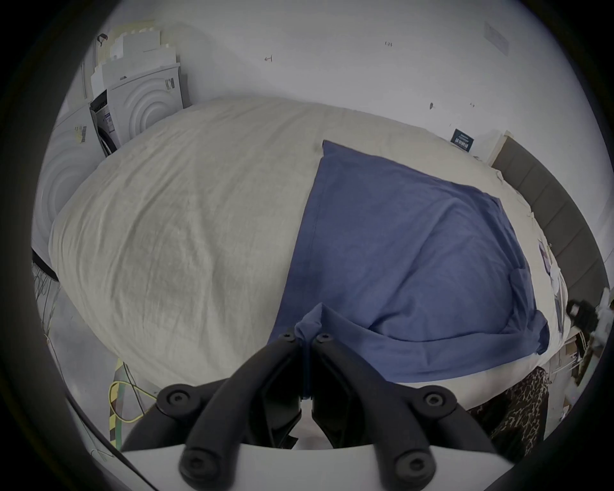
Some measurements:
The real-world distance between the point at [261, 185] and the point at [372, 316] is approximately 244 millimetres.
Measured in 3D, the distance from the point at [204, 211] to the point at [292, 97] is 1032 millimetres.
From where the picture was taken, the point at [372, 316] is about 170 millimetres away.
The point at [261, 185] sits 275 millimetres from the camera.
